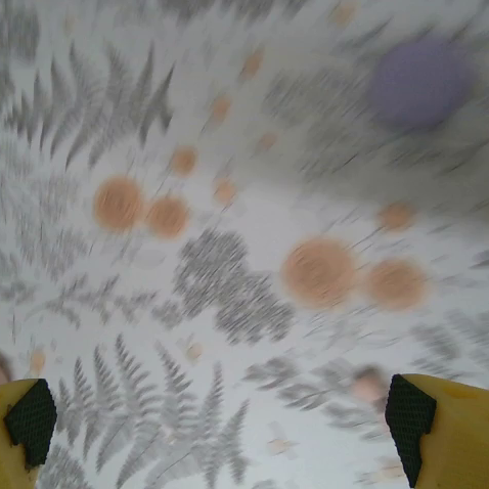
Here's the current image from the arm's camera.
The axial distance from the jaws to the matte lilac dome located at (x=421, y=80) is 16 cm.
Before approaching the matte lilac dome located at (x=421, y=80), the arm must first move 11 cm to the right and 6 cm up.
